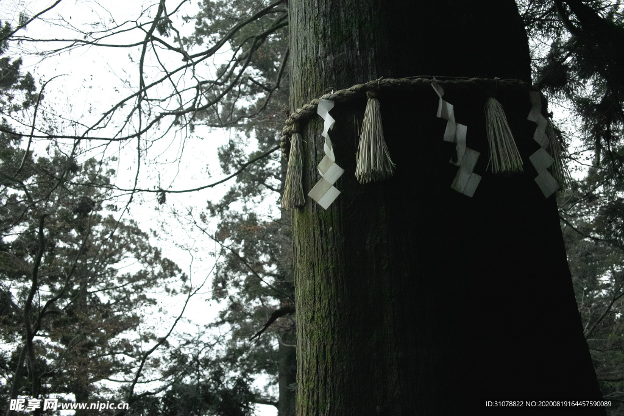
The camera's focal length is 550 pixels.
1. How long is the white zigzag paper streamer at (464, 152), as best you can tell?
About 0.48 m.
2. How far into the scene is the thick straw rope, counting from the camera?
About 2.22 m.
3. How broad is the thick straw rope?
About 0.04 m.
